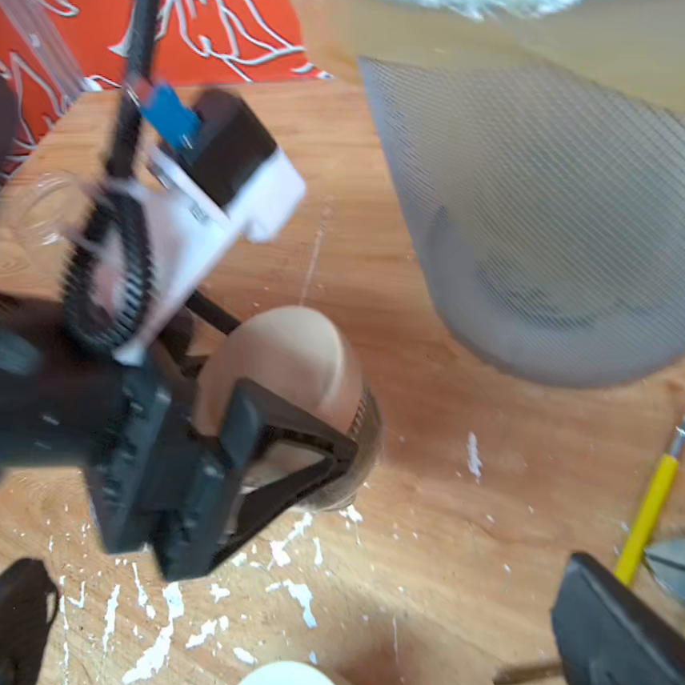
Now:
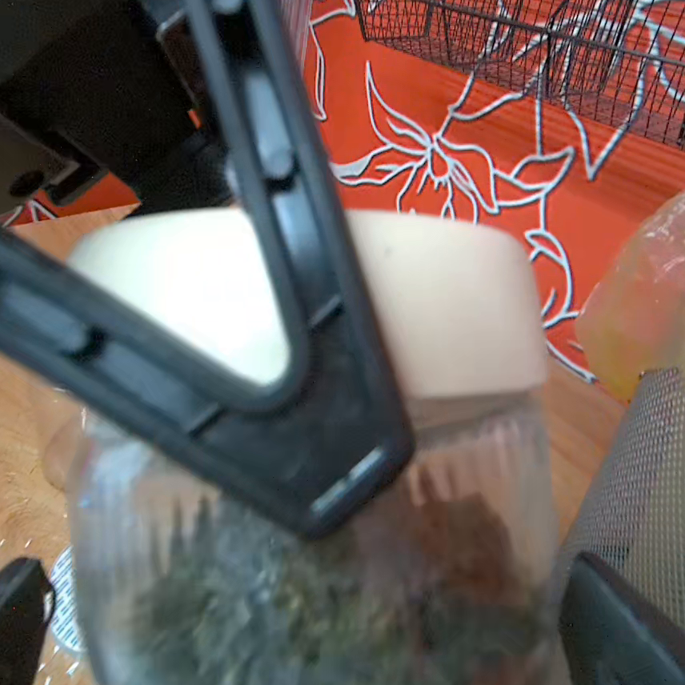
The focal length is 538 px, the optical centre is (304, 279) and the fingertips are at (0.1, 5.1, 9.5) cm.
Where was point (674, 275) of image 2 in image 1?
out of view
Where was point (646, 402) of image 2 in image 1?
[372, 83]
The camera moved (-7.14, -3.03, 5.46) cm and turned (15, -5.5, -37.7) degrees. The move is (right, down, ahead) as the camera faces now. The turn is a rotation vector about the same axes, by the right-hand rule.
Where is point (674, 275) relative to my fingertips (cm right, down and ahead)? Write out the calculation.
In image 1: out of view, so can't triangulate
Depth ≈ 22.6 cm
Right of the camera = (x - centre x) × depth / focal length = (674 - 304) × 22.6 / 538 = 15.5 cm
Down from the camera = (y - centre y) × depth / focal length = (275 - 279) × 22.6 / 538 = -0.2 cm
From the fingertips = (right, down, depth) - fingertips = (15.5, -0.2, 22.6) - (0.1, 5.1, 9.5) = (15.4, -5.3, 13.1) cm
Between the fingers? no
